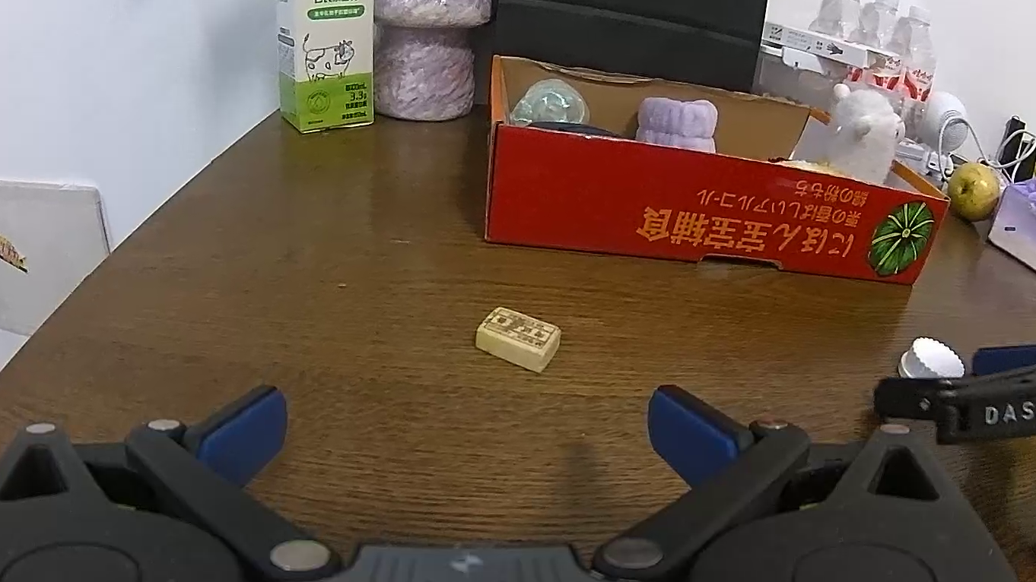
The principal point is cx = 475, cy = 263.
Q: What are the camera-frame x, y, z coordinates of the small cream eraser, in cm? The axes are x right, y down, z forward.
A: (1.8, 3.5, 23.3)
